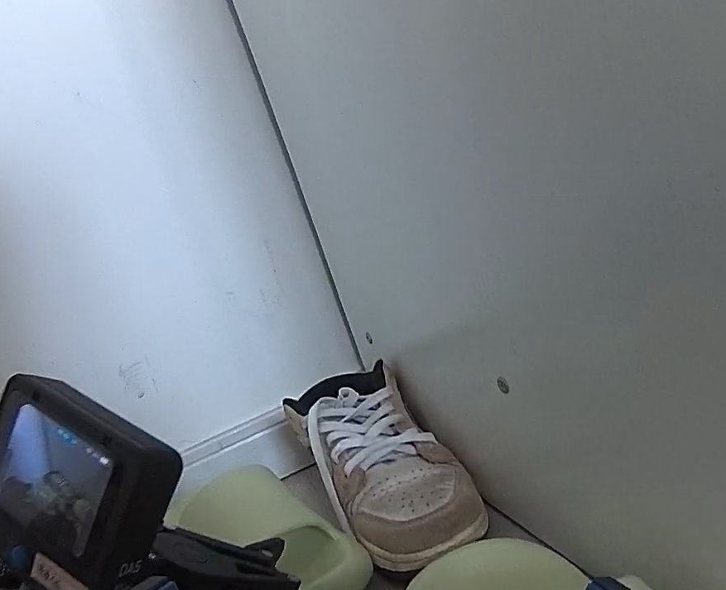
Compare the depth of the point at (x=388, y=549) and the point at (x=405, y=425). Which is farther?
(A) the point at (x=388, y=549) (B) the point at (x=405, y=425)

B

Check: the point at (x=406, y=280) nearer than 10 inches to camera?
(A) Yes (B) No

B

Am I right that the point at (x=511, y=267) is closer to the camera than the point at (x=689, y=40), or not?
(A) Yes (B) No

B

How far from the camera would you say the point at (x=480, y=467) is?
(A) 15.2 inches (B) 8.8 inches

A

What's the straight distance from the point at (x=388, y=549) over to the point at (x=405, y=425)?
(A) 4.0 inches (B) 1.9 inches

A

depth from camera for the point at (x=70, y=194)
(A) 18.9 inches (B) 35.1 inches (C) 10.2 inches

A

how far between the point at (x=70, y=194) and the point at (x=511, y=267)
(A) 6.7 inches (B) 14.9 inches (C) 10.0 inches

B

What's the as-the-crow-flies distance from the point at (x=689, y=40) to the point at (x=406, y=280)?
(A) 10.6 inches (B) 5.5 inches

A

